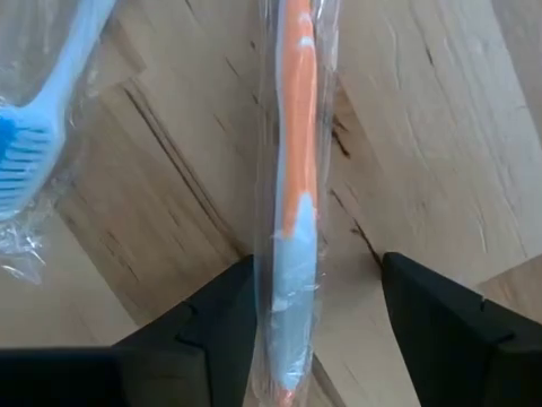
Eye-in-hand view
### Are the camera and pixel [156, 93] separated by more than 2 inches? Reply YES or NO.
YES

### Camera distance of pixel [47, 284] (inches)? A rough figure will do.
It's 4 inches away.

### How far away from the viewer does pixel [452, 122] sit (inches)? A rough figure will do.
4 inches or so.

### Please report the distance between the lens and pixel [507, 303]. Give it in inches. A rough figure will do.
About 4 inches from the camera.

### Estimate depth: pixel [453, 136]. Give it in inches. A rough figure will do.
Its depth is about 4 inches.

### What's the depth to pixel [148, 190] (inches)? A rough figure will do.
About 4 inches.

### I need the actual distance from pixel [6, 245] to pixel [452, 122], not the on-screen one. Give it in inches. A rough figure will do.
Around 5 inches, point to point.

